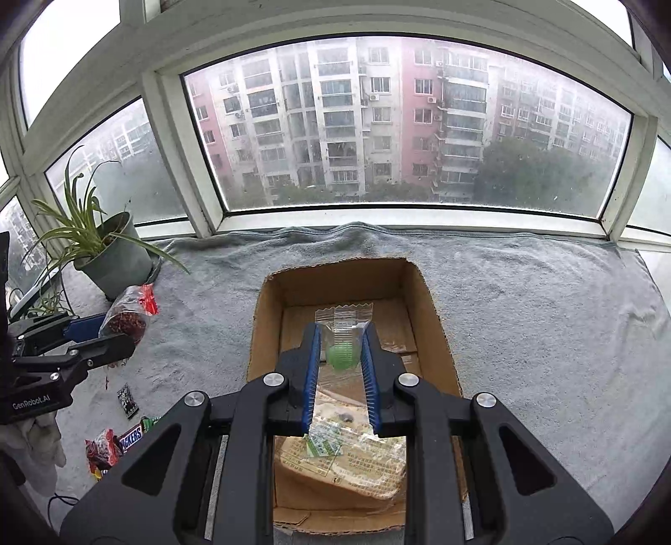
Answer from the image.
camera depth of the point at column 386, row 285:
31.0 cm
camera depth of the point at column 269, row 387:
7.4 cm
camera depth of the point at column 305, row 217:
44.2 cm
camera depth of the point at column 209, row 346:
29.5 cm
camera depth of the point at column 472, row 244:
38.3 cm
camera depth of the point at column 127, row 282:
34.5 cm
